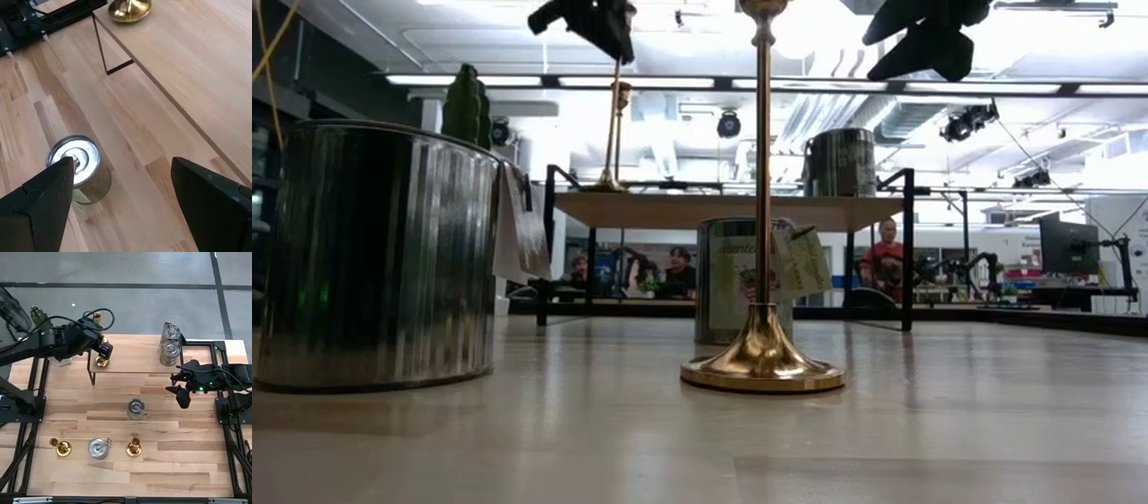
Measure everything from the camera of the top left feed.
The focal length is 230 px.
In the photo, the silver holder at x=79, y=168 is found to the left of the gripper.
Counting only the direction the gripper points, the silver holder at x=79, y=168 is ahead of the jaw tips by 163 millimetres.
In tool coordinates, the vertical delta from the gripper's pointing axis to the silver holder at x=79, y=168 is 98 millimetres down.
